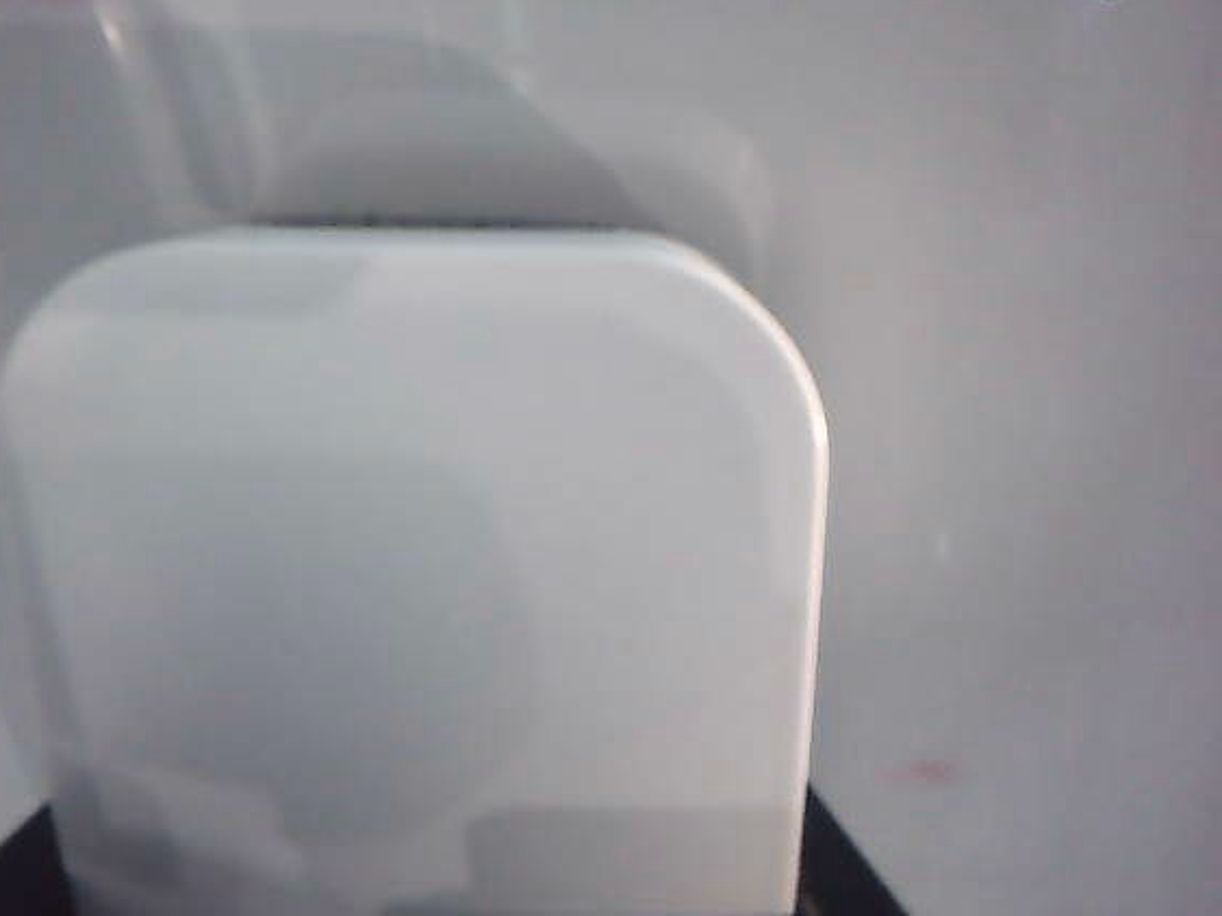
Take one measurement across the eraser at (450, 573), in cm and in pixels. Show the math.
Physical size: about 6.3 cm
Opposite edges: (37, 573), (821, 573)
Size in pixels = 821 - 37 = 784 px
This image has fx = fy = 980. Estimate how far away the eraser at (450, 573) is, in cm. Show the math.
Depth = focal length * physical size / size in pixels = 980 * 6.3 / 784 = 7.9 cm
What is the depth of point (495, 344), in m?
0.076
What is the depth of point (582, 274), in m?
0.076
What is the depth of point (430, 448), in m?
0.078
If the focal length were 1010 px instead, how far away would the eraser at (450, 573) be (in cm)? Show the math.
Depth = focal length * physical size / size in pixels = 1010 * 6.3 / 784 = 8.1 cm
